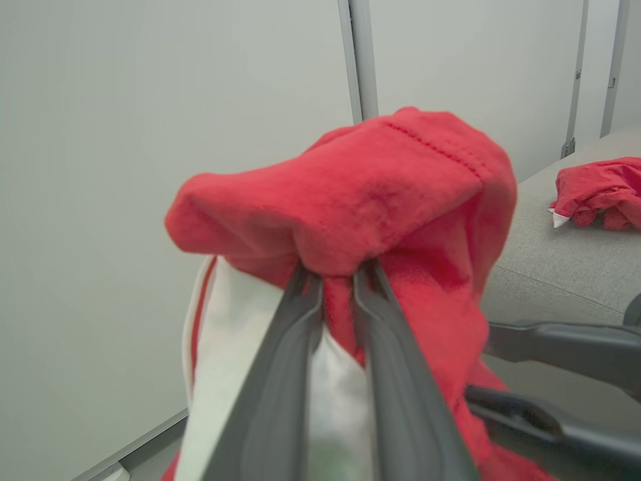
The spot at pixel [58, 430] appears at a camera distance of 561 millimetres.
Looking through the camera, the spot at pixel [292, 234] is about 86 millimetres away.
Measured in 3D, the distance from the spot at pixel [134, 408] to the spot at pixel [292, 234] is 710 millimetres.
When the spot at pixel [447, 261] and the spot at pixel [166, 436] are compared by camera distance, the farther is the spot at pixel [166, 436].
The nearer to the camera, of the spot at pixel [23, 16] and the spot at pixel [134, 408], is the spot at pixel [23, 16].
